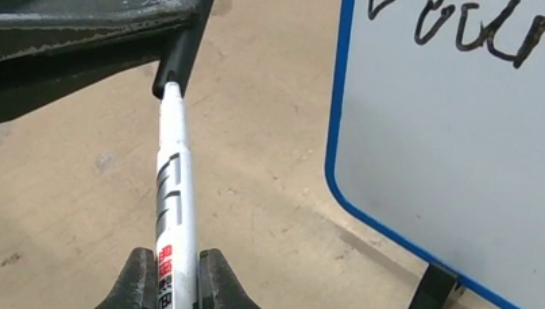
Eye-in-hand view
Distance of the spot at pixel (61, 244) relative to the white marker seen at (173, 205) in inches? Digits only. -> 9.3
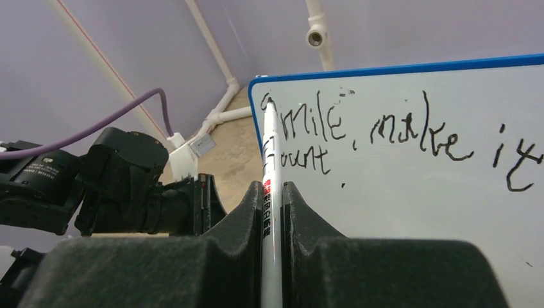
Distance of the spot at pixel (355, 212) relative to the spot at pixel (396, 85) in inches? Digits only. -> 5.6
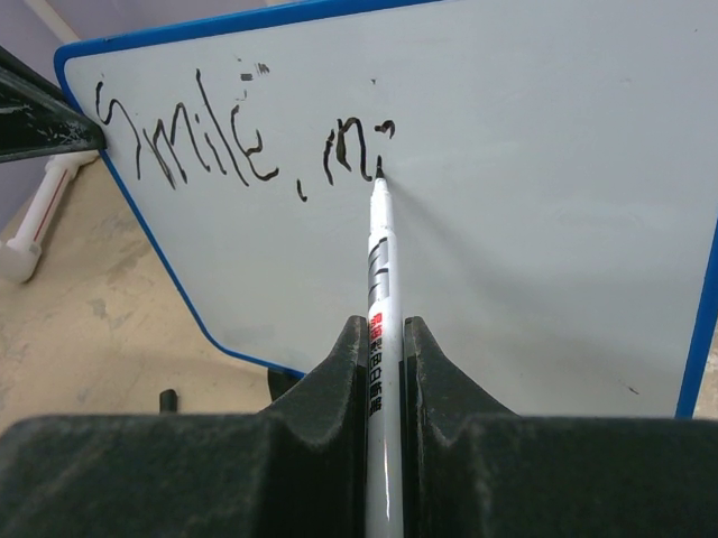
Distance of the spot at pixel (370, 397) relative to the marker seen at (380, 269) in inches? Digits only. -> 2.2
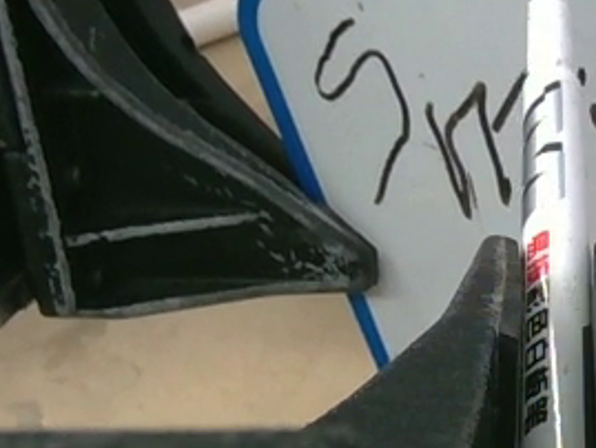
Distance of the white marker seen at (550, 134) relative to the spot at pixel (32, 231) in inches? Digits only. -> 6.4
